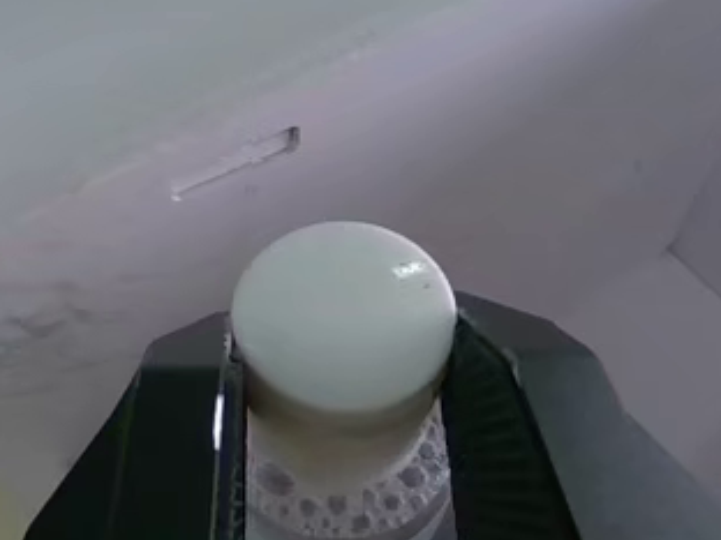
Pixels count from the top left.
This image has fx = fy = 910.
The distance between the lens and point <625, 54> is 16.9cm.
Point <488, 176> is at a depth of 16.9cm.
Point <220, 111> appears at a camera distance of 12.1cm.
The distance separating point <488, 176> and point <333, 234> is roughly 8.0cm.
